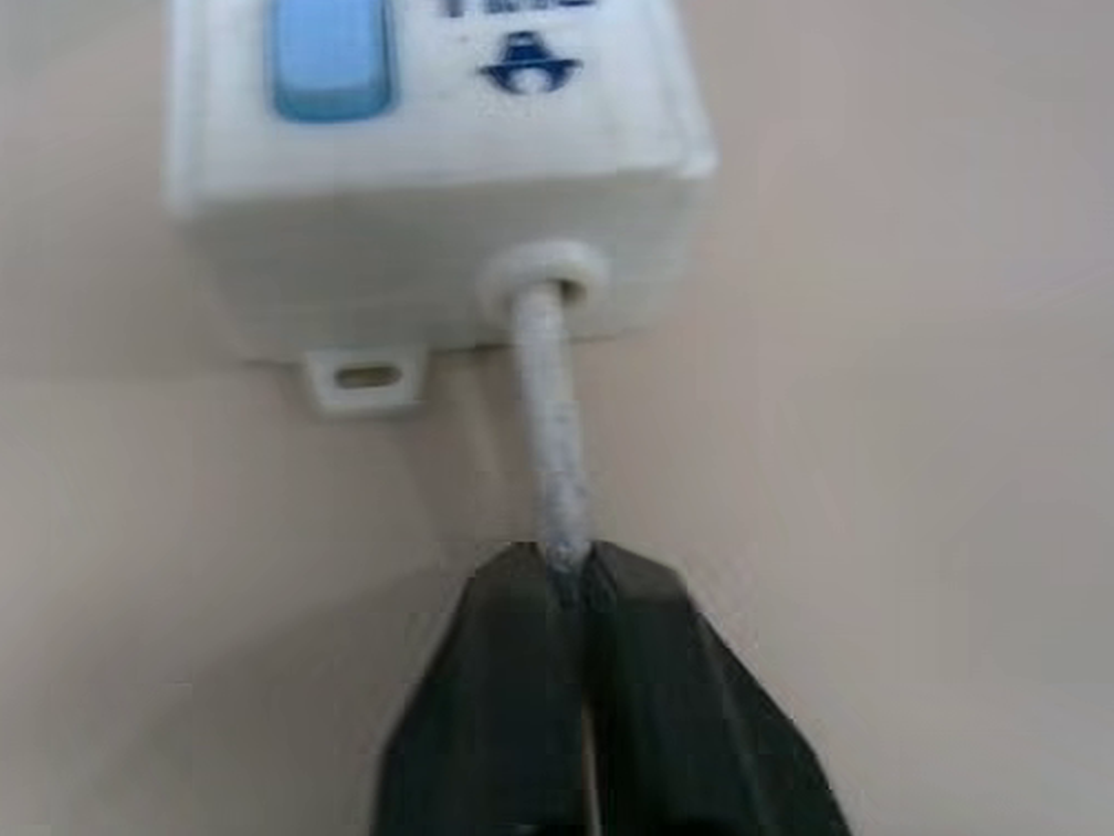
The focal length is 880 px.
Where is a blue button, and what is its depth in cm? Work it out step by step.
Pixel: (323, 43)
Endpoints: (266, 49), (387, 49)
Span in the image = 387 - 266 = 121 px
Real span ≈ 1.3 cm
Distance from the camera = focal length × real span / span in the image = 880 × 1.3 / 121 = 9.5 cm
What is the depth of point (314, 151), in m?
0.092
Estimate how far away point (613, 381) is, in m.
0.112
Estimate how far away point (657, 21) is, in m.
0.096
